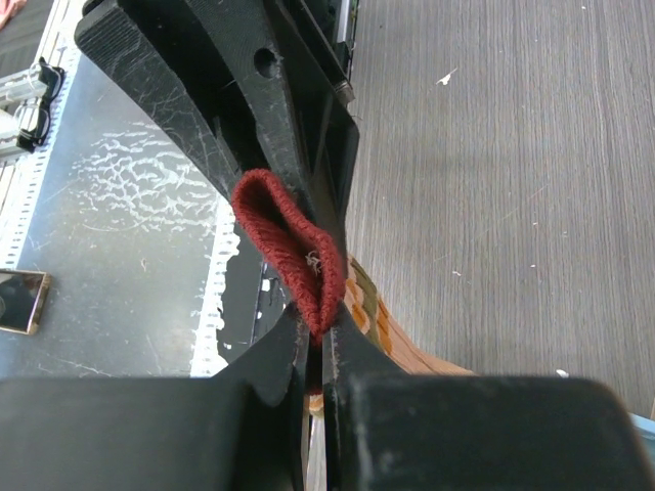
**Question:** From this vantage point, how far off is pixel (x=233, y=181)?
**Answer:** around 6.3 inches

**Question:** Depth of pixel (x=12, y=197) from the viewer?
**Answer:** around 25.9 inches

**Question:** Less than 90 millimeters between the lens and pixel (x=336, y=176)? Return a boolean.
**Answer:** false

